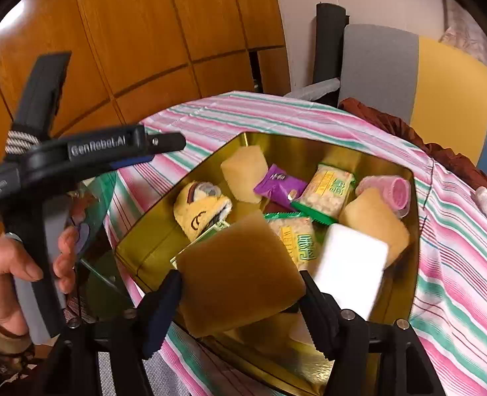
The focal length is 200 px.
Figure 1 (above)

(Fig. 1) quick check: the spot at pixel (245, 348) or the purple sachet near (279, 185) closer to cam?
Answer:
spot at pixel (245, 348)
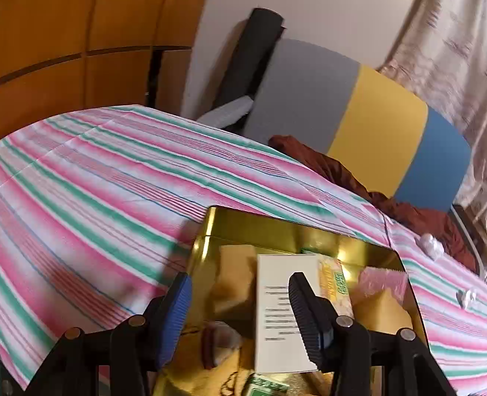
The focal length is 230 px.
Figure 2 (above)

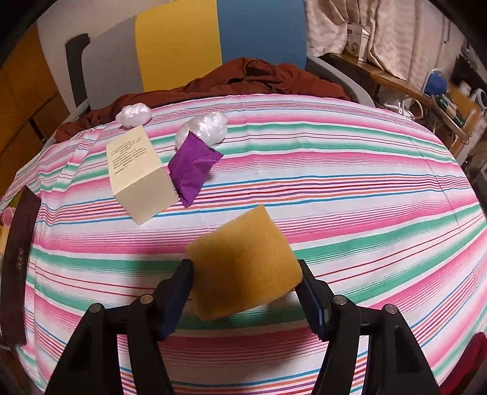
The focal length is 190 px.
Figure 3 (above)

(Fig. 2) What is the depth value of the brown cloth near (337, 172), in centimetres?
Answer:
56.5
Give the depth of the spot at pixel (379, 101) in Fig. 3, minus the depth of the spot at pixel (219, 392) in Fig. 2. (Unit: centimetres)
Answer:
47.7
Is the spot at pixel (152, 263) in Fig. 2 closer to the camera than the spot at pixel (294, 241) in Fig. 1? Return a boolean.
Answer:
False
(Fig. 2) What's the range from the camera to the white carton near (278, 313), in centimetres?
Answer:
15.0
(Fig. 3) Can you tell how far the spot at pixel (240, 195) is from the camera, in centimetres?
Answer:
18.2
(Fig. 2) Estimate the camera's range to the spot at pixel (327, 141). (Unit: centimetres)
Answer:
91.1
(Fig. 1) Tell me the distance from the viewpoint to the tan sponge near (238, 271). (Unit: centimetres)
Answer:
10.1
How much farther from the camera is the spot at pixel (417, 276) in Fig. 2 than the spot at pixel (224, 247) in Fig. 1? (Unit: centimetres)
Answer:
21.4
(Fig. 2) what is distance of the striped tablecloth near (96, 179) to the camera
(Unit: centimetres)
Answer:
30.9
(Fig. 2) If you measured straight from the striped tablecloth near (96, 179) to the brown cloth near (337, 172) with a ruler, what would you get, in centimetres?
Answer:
54.6
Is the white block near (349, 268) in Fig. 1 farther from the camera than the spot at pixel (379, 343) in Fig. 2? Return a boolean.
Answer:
True
